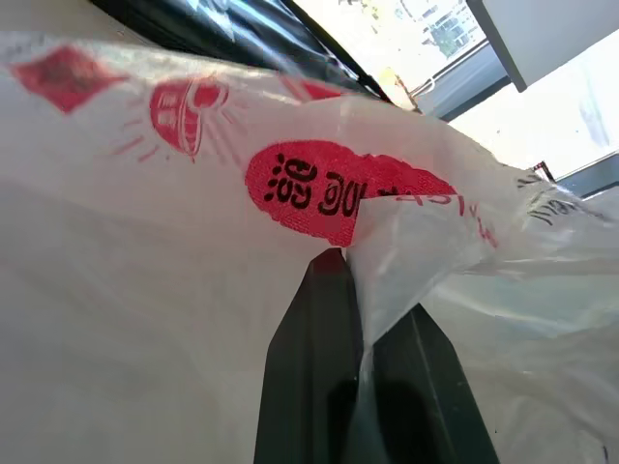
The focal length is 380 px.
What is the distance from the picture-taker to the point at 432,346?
6.5 cm

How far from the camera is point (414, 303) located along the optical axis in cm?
7.0

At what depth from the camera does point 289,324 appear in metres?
0.07

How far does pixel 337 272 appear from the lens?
7.6cm

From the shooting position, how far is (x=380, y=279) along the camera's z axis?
7.0 centimetres

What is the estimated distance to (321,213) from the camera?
10.8 centimetres

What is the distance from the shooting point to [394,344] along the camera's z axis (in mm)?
64

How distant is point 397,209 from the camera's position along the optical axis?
79mm

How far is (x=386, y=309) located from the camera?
0.07m
